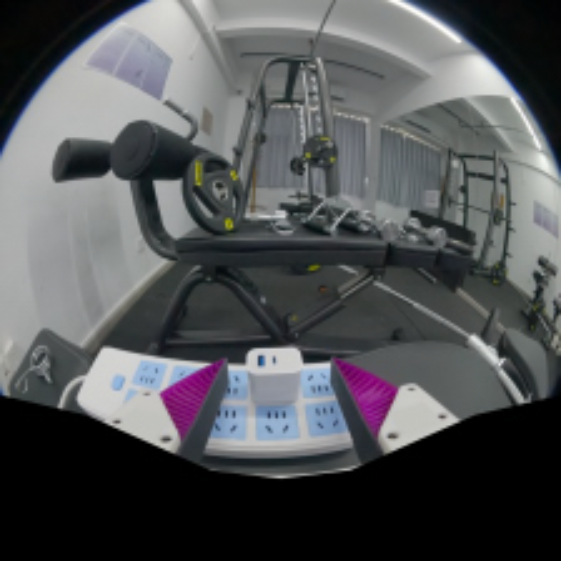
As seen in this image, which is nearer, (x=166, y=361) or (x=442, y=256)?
(x=166, y=361)

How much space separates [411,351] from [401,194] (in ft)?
16.48

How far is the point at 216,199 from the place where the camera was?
582 mm

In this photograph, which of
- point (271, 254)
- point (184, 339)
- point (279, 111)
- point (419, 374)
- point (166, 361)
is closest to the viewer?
point (166, 361)

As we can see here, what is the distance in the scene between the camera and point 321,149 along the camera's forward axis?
1.59 m

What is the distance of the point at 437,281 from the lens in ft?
6.70

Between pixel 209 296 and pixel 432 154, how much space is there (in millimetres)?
5642

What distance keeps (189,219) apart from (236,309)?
4.621 ft

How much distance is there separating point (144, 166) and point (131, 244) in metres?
1.09

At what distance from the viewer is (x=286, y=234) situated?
1.979ft

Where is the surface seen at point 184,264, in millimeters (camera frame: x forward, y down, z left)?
(1931, -147, 914)

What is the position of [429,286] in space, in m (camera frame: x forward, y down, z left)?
(1.891, 0.073, -1.540)

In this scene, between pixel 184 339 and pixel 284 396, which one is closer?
pixel 284 396

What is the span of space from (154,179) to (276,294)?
1238mm

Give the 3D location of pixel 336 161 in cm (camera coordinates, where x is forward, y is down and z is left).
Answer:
(175.2, -108.0, -51.1)

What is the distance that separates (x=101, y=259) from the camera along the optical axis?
874 millimetres

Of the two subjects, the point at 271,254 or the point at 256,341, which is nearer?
the point at 271,254

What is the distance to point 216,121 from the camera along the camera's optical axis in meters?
2.41

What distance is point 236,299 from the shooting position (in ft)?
4.76

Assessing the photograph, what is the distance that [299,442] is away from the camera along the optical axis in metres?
0.14

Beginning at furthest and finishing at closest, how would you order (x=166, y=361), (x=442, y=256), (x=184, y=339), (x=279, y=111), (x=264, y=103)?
(x=279, y=111), (x=264, y=103), (x=184, y=339), (x=442, y=256), (x=166, y=361)

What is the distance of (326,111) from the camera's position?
5.035 ft

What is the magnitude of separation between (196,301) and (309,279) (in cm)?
93.7
